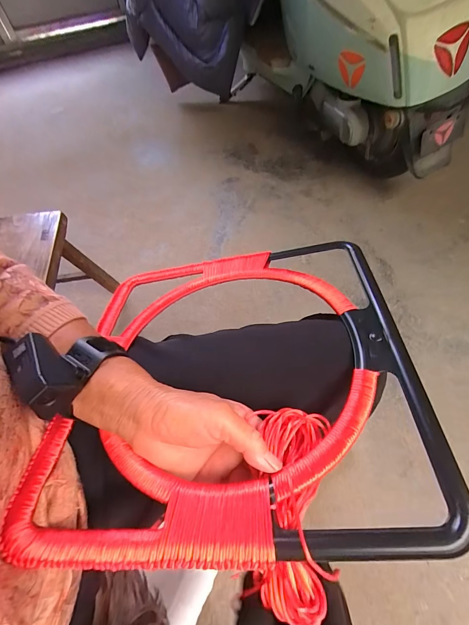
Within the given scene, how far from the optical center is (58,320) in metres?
0.29

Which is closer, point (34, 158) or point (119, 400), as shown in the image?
point (119, 400)

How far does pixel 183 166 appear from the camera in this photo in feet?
5.08

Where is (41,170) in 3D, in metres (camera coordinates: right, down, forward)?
(-0.974, -0.715, 1.551)

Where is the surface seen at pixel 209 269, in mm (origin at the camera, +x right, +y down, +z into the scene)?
(-35, -58, 418)

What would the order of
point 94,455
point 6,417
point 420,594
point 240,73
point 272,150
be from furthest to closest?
1. point 240,73
2. point 272,150
3. point 420,594
4. point 94,455
5. point 6,417

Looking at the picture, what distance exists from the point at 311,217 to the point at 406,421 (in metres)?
0.75

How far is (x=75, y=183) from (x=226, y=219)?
2.861 feet

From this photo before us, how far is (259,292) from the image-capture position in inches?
37.60

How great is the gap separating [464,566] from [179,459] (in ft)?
2.41

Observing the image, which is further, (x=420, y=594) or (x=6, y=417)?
(x=420, y=594)

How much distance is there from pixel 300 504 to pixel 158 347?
0.20m

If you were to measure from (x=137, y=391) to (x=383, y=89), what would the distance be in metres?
1.29

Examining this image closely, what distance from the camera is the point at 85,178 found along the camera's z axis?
1562 mm

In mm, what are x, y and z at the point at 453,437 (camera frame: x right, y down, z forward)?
(532, 303, 720)

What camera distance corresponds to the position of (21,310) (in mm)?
277

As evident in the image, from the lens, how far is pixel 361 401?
0.24 metres

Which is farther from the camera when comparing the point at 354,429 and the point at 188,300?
the point at 188,300

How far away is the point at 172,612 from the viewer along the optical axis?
1.008 ft

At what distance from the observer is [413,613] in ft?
1.82

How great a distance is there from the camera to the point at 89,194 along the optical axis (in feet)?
4.60

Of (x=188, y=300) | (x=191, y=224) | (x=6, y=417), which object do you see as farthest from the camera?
(x=191, y=224)

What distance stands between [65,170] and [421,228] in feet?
5.52
